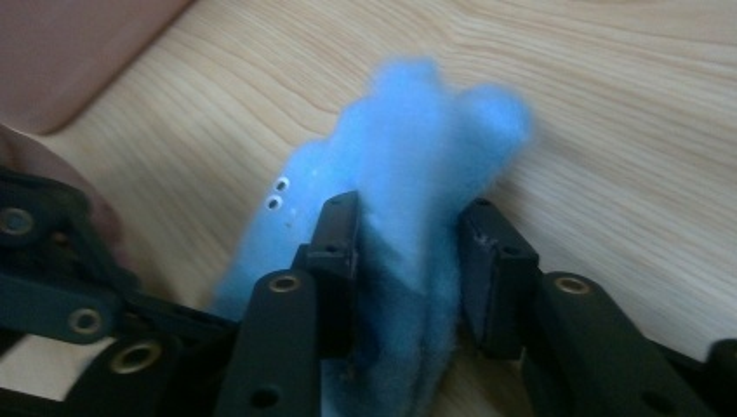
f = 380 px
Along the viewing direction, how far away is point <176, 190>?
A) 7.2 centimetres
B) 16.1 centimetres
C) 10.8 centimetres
B) 16.1 centimetres
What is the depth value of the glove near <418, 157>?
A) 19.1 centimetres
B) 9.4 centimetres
B) 9.4 centimetres
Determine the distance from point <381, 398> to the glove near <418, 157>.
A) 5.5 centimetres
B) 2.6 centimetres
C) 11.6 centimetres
A) 5.5 centimetres
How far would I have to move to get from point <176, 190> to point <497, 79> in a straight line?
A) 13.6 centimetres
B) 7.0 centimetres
A) 13.6 centimetres
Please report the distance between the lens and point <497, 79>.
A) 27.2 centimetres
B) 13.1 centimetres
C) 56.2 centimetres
B) 13.1 centimetres
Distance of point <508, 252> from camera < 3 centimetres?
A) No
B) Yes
A) No
